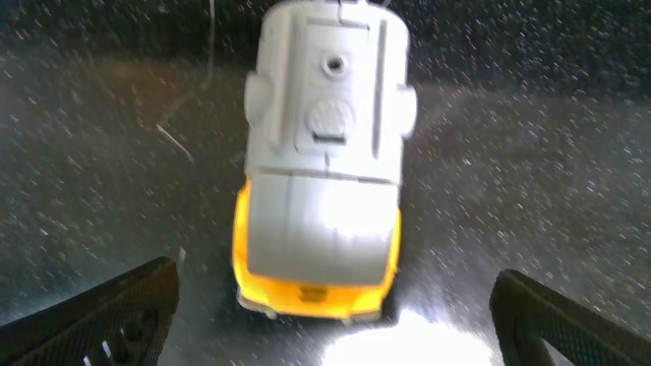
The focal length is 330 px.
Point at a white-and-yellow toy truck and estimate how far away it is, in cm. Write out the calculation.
Pixel: (326, 153)
Endpoints: (246, 153), (401, 166)
Size in the image = sqrt((401 - 246)^2 + (166 - 153)^2) = 156 px
True size: about 4.3 cm
Distance from the camera = focal length * true size / size in the image = 330 * 4.3 / 156 = 9.1 cm
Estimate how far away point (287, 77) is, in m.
0.087
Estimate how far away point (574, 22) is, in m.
0.167
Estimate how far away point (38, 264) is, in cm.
14.6
